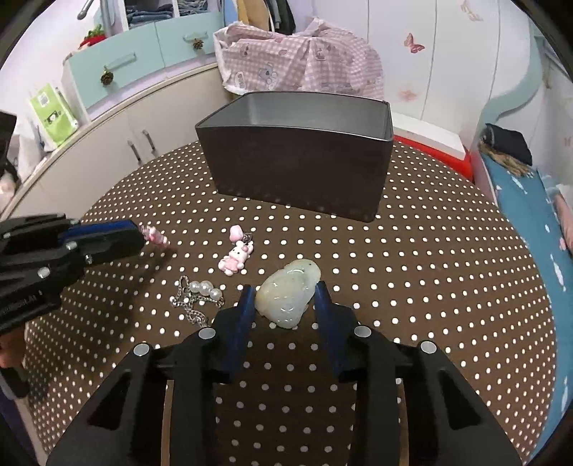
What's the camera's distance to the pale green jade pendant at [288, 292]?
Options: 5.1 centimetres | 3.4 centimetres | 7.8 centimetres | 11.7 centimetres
11.7 centimetres
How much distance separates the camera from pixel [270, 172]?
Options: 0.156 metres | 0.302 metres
0.156 metres
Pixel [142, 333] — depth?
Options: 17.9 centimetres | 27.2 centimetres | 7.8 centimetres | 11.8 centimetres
11.8 centimetres
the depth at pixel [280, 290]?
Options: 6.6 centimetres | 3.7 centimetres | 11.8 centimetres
11.8 centimetres
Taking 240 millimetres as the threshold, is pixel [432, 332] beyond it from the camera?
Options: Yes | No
No
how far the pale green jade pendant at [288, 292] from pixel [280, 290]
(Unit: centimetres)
0.5 centimetres
